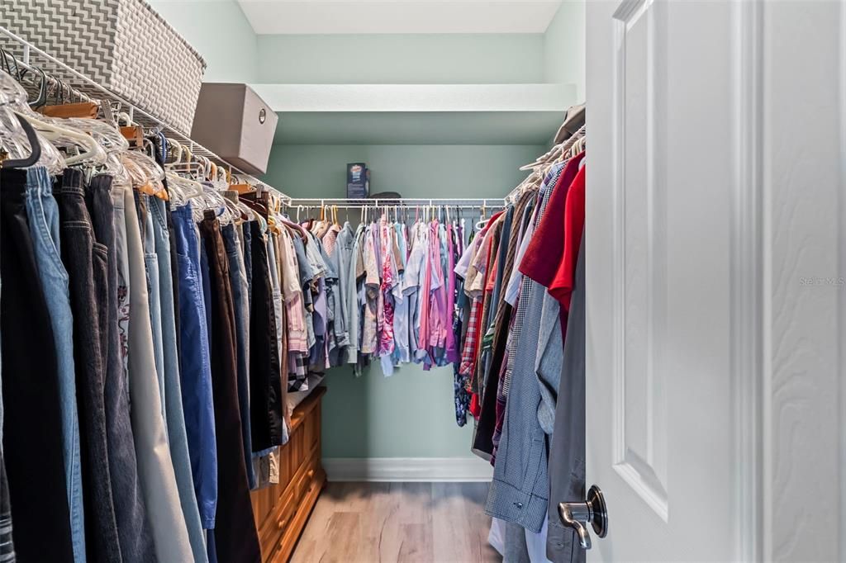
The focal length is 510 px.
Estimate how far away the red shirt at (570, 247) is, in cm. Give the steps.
Edge pixels: (584, 163), (558, 303)
Real span ≈ 27.9 cm
Span in the image = √((584 − 558)² + (303 − 163)²) = 142 px
Distance = focal length × real span / span in the image = 510 × 27.9 / 142 = 100.2 cm
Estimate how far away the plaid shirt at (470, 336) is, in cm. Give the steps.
Edge pixels: (480, 298), (465, 375)
Real span ≈ 33.7 cm
Span in the image = √((480 − 465)² + (375 − 298)²) = 78 px
Distance = focal length × real span / span in the image = 510 × 33.7 / 78 = 220.3 cm
